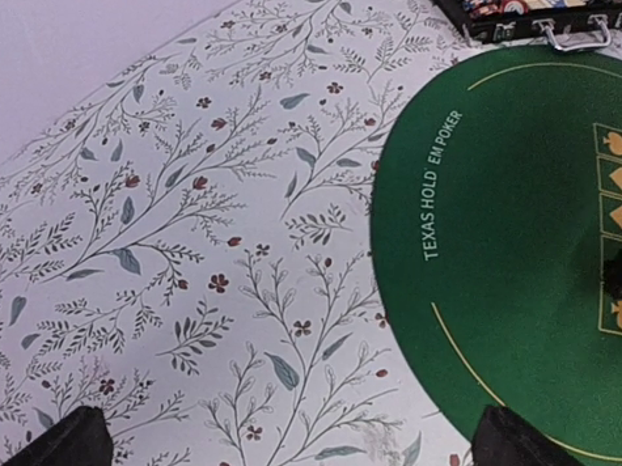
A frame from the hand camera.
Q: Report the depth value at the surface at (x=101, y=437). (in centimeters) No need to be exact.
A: around 9 cm
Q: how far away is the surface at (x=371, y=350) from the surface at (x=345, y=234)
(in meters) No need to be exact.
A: around 0.10 m
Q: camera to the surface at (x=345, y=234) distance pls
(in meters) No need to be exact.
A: around 0.37 m
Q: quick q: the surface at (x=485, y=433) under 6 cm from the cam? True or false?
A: false
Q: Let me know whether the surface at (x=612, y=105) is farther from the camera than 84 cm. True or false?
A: false
